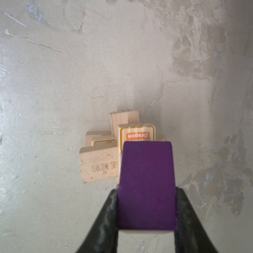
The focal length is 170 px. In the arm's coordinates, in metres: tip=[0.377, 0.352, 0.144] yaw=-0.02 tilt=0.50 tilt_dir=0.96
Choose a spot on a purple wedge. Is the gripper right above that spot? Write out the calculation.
Purple wedge: pixel (146, 165)
Going straight down, the gripper lands at: (144, 201)
Error right in the picture ~ 0.001 m
Error up in the picture ~ 0.020 m
Picture right, in the arm's axes = (cos(yaw), sin(yaw)) = (cos(-0.02), sin(-0.02)) = (1.000, -0.020)
Picture up, in the arm's axes = (-sin(yaw), cos(yaw)) = (0.020, 1.000)
Move = error right * picture right + error up * picture up = 0.001 * (1.000, -0.020) + 0.020 * (0.020, 1.000) = (0.001, 0.020) m
New position = tip + move = (0.377, 0.352) + (0.001, 0.020) = (0.378, 0.372) m
Distance to move = sqrt(0.001**2 + 0.020**2) = 0.02002 m
Lined up (within 0.02 m)? 0.02002 >= 0.02, so no
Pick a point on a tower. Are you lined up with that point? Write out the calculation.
Tower: pixel (99, 165)
Going straight down, the gripper lands at: (144, 201)
Error right in the picture ~ -0.022 m
Error up in the picture ~ 0.003 m
Picture right, in the arm's axes = (cos(yaw), sin(yaw)) = (cos(-0.02), sin(-0.02)) = (1.000, -0.020)
Picture up, in the arm's axes = (-sin(yaw), cos(yaw)) = (0.020, 1.000)
Move = error right * picture right + error up * picture up = -0.022 * (1.000, -0.020) + 0.003 * (0.020, 1.000) = (-0.022, 0.003) m
New position = tip + move = (0.377, 0.352) + (-0.022, 0.003) = (0.355, 0.355) m
Distance to move = sqrt((-0.022)**2 + 0.003**2) = 0.022 m
Lined up (within 0.02 m)? 0.022 >= 0.02, so no
